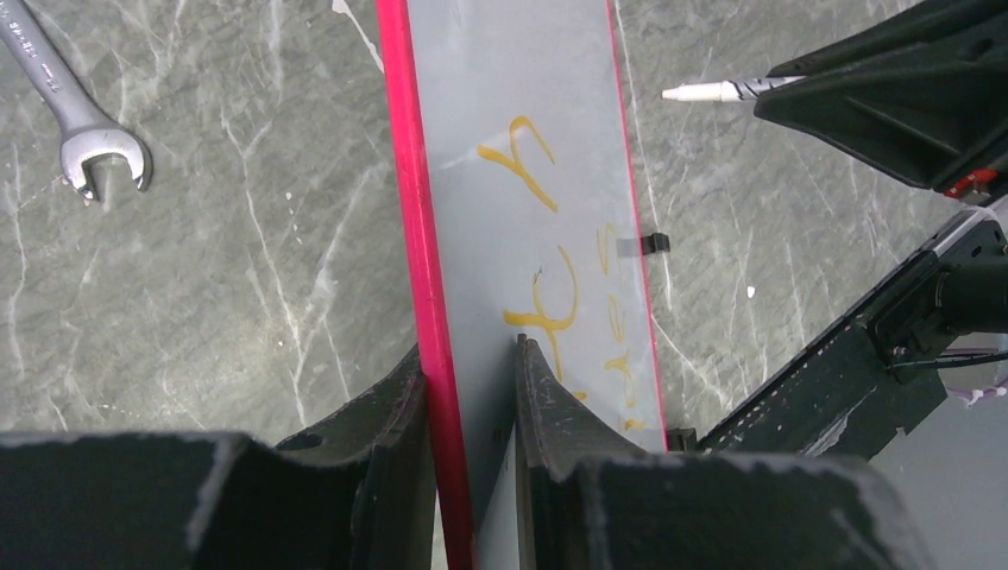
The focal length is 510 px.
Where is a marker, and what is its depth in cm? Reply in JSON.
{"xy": [725, 92], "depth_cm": 24.4}
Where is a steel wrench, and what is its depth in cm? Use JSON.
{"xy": [95, 139], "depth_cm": 29.4}
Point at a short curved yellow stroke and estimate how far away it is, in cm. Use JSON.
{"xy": [520, 320], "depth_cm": 15.1}
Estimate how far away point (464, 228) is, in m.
0.124
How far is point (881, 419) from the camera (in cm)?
46.5
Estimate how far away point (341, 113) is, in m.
0.342
